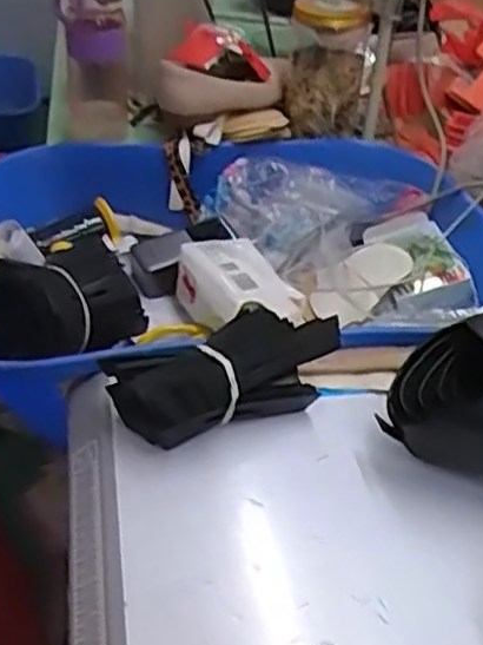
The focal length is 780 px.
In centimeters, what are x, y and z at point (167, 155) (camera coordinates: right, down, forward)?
(-9.7, -22.0, 104.1)

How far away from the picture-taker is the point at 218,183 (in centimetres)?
104.8

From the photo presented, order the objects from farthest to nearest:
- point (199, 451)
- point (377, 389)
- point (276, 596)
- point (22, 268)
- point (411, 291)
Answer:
point (411, 291), point (22, 268), point (377, 389), point (199, 451), point (276, 596)

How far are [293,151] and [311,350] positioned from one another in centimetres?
57.9

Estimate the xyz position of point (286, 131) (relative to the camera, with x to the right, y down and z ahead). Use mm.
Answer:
(63, -264, 1103)

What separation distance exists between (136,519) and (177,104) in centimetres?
71.2

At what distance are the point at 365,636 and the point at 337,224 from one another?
654 mm

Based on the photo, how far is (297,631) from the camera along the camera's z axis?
473 mm

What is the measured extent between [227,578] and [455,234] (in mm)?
618

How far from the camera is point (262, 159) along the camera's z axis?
43.15 inches

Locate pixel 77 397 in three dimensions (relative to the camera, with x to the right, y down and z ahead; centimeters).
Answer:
(-13.9, 6.4, 65.2)

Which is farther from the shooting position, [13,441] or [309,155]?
[13,441]

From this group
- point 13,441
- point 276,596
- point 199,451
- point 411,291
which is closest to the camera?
point 276,596

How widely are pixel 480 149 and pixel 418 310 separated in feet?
0.885

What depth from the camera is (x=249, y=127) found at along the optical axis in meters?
1.085

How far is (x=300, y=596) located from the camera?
493 mm

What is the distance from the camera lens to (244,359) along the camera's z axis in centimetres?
60.8

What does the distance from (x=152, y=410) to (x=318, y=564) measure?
6.36 inches

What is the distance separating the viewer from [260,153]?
109.5 cm

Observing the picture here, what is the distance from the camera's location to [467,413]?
0.541 meters

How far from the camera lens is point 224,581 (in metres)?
0.498

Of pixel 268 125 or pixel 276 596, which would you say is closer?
pixel 276 596

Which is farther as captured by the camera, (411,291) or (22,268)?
(411,291)
